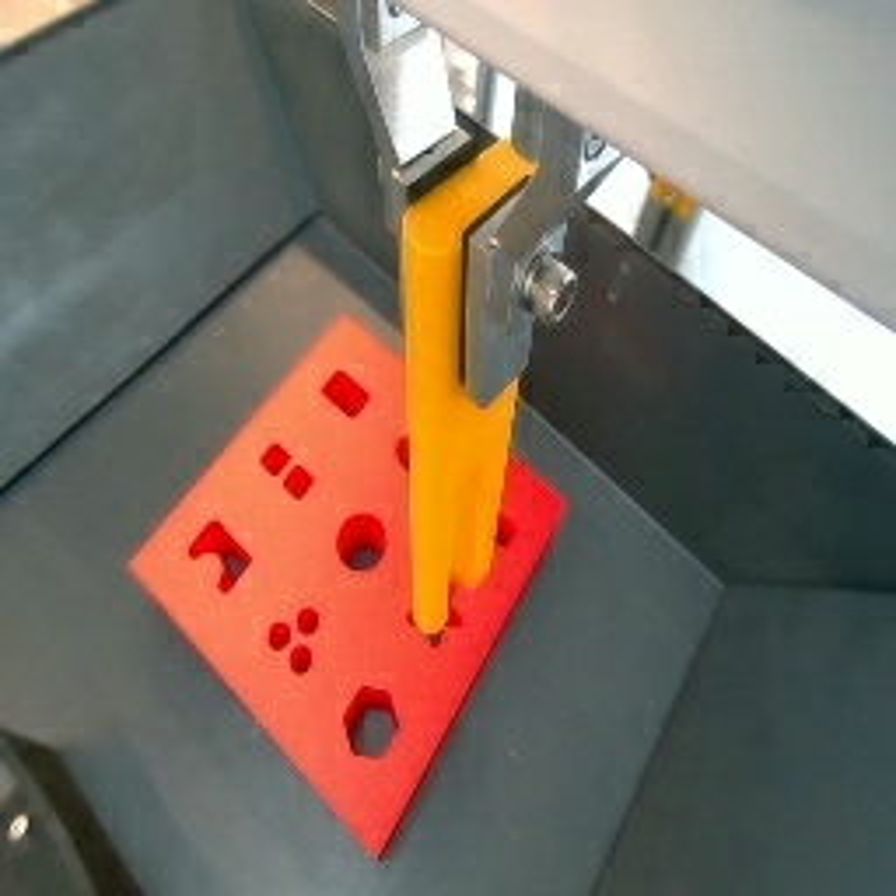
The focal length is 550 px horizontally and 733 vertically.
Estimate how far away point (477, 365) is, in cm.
13.8
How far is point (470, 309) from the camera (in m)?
0.13
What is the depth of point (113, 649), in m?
0.41
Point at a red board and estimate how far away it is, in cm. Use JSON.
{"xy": [288, 565], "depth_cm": 39.2}
